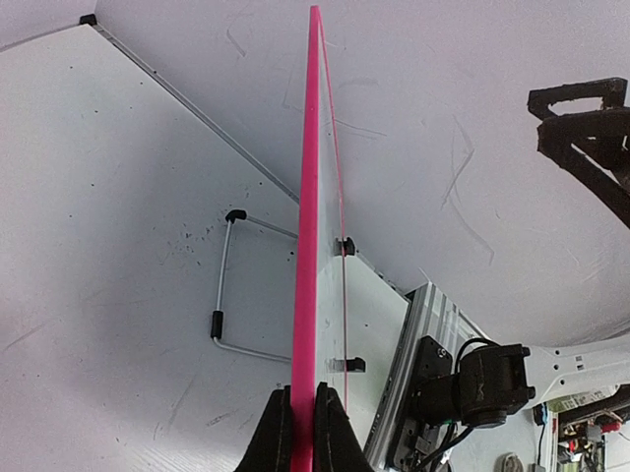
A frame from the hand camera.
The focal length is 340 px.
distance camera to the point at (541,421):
50.2 cm
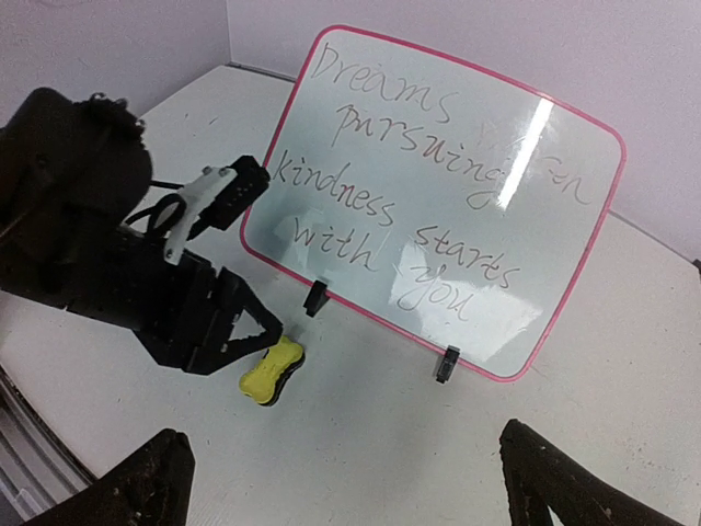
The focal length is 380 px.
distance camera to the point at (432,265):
36.0 cm
